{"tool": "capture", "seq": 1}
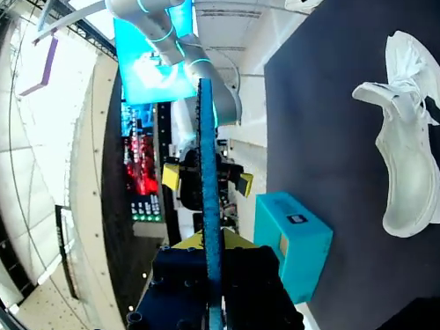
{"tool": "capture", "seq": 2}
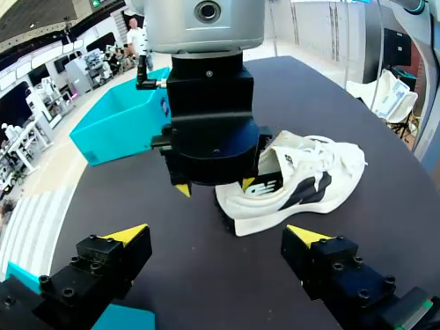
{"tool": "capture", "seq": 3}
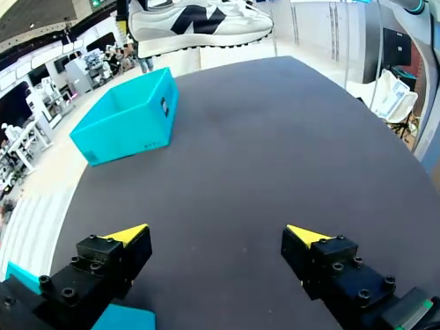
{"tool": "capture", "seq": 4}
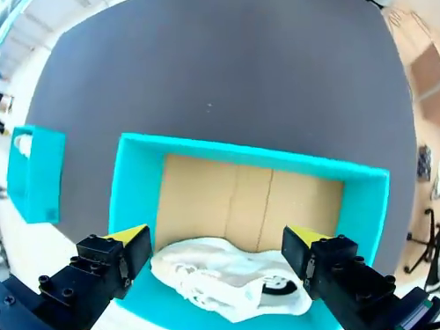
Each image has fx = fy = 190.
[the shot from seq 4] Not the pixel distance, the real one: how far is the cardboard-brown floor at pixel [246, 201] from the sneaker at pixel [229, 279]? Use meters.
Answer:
0.15 metres
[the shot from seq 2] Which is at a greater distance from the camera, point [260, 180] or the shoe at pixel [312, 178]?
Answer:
point [260, 180]
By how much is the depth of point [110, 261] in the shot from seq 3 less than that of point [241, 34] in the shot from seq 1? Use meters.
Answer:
3.62 metres
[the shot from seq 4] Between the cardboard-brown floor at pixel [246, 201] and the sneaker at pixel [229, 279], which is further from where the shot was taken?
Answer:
the cardboard-brown floor
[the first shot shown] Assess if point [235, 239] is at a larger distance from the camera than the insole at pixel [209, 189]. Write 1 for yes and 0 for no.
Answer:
1
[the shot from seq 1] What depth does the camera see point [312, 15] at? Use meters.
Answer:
0.38 metres
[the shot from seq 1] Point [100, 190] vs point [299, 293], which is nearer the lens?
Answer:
point [299, 293]
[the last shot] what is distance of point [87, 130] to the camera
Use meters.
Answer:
0.44 metres
